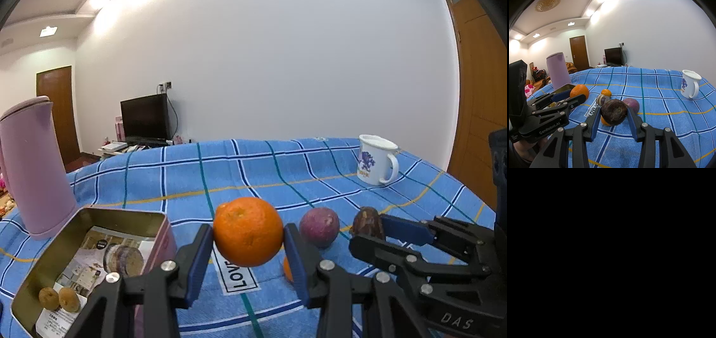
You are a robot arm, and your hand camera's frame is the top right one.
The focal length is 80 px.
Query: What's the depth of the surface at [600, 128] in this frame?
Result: roughly 17.8 centimetres
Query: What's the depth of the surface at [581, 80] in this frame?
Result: roughly 46.3 centimetres
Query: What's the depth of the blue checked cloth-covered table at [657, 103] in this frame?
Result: roughly 22.8 centimetres
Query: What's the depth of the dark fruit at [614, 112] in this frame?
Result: roughly 11.0 centimetres
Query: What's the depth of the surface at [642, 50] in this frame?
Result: roughly 132.1 centimetres
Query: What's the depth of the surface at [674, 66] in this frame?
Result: roughly 92.2 centimetres
